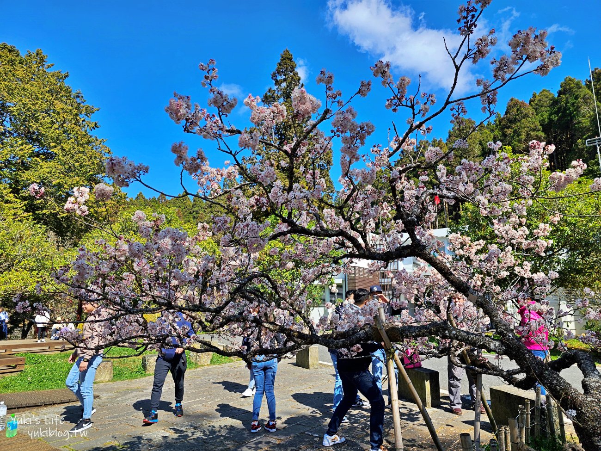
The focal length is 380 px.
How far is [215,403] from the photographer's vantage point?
23.3ft

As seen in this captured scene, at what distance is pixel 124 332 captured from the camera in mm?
4562

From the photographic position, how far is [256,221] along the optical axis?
395 cm

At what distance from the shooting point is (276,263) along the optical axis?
5031 millimetres

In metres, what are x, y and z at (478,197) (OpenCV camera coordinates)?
(1.90, -0.30, 4.10)

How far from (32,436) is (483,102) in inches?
275

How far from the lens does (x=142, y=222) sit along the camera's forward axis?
4.00 meters

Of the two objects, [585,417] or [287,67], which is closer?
[585,417]

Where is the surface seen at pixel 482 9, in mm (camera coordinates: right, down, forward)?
(1450, -1724, 3055)

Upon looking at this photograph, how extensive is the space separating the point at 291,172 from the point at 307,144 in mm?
1010

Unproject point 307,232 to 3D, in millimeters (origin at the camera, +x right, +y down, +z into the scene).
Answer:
(54, 59, 3074)

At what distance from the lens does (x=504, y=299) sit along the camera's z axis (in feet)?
17.9

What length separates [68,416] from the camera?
6.29 meters

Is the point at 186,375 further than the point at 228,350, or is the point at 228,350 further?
the point at 186,375

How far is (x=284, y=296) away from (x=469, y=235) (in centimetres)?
1403

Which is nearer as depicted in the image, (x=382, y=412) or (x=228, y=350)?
(x=228, y=350)

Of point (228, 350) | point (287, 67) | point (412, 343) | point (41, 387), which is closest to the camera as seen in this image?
point (228, 350)

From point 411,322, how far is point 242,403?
3798 millimetres

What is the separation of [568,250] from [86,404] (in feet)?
49.2

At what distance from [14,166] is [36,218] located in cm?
363

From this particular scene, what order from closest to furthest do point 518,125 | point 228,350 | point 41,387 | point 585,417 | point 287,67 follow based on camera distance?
point 585,417, point 228,350, point 41,387, point 287,67, point 518,125

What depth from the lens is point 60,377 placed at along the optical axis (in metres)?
9.81

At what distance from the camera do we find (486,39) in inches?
127
